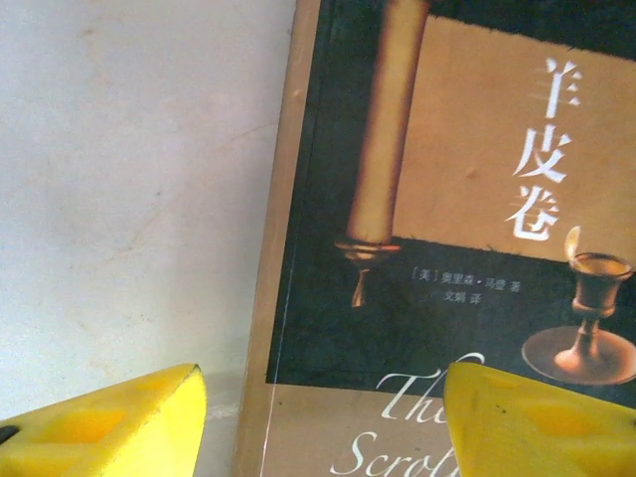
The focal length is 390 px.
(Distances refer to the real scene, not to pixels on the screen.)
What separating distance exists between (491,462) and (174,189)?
0.10 m

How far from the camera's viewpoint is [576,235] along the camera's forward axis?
0.366ft

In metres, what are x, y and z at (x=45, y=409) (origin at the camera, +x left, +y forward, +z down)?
(0.049, 0.070, 0.031)

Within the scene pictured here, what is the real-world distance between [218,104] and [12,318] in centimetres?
8.2

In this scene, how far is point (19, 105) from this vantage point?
3.99 inches

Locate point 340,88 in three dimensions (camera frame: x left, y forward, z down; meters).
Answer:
(-0.006, 0.101, -0.038)

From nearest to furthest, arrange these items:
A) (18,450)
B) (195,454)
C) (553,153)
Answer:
(18,450) < (195,454) < (553,153)

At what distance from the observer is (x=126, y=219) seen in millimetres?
108

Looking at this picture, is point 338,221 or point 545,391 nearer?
point 545,391

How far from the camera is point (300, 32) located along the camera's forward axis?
10.0cm

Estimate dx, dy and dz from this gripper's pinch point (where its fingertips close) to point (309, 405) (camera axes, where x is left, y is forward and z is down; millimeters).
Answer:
(4, 19, 14)

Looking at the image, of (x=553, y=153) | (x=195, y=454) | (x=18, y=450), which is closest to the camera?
(x=18, y=450)

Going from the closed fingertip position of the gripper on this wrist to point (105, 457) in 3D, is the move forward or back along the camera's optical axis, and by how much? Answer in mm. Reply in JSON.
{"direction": "back", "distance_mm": 38}

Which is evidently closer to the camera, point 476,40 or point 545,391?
point 545,391

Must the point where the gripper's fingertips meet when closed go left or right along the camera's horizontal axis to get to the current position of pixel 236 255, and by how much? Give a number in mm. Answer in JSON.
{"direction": "left", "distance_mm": 26}

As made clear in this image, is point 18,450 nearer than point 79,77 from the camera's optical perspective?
Yes

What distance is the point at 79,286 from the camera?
10.8 cm

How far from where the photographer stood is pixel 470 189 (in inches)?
4.20

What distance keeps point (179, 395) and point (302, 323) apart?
3.8cm

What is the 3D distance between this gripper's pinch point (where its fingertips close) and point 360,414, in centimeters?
2.9

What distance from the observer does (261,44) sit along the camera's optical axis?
4.27 inches

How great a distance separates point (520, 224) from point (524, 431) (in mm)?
64

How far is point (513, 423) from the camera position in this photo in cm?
6.3

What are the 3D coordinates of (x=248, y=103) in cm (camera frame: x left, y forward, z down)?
(2.0, 11.0, -3.8)

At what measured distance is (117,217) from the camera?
10.8 centimetres

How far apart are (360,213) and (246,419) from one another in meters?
0.07
